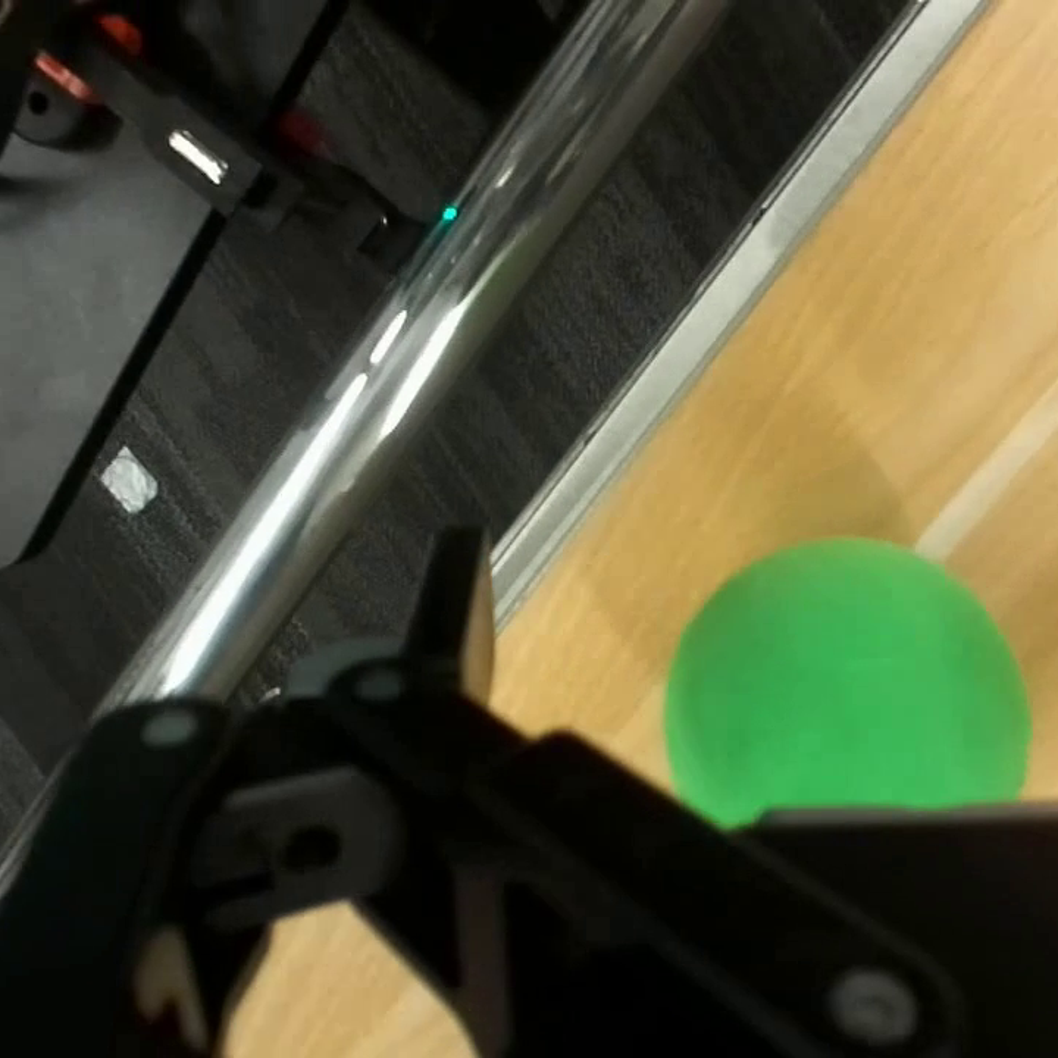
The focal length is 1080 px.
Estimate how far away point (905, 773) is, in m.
0.156
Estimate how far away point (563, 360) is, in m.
1.066
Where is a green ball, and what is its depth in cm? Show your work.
Location: (845, 688)
Edges: (667, 692), (1016, 662)
Apparent size = sqrt((1016 - 667)^2 + (692 - 662)^2) = 350 px
Physical size: about 5.5 cm
Depth = focal length * physical size / apparent size = 1080 * 5.5 / 350 = 17.0 cm
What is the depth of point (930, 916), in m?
0.082
